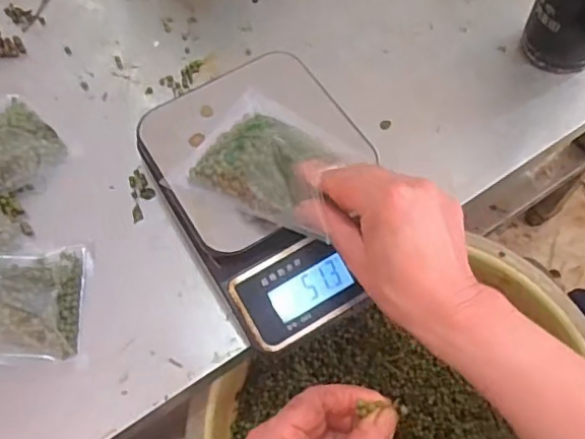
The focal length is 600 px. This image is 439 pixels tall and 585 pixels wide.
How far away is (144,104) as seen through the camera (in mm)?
555

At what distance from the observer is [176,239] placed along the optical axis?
1.585ft

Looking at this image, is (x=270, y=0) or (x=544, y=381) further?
(x=270, y=0)

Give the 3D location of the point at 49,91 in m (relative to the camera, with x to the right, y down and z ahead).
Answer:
(-0.225, -0.118, 0.559)

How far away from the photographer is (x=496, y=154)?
1.667 ft

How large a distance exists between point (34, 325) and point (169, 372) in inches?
4.04

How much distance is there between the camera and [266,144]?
41.5cm

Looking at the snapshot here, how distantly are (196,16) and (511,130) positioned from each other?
1.055ft

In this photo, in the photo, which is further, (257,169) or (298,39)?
(298,39)

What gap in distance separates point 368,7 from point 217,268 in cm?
32.2

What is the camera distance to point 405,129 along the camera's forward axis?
0.529 m

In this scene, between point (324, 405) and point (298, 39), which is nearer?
point (324, 405)

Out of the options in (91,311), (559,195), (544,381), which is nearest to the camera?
(544,381)

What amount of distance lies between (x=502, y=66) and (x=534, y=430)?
34.5 cm

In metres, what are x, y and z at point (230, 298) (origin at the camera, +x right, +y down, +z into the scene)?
(-0.044, 0.055, 0.424)

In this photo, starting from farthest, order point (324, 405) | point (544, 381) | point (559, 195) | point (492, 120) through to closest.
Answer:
point (559, 195) > point (492, 120) > point (324, 405) > point (544, 381)

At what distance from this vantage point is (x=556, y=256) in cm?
96.7

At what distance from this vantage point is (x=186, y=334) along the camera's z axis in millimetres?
444

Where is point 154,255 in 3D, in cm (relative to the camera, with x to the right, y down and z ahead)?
(-10.9, 2.9, 47.9)

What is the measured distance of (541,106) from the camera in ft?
1.722

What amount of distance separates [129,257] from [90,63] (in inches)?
8.39

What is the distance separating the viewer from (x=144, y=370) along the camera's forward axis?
43.3 cm

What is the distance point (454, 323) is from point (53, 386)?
0.282 m
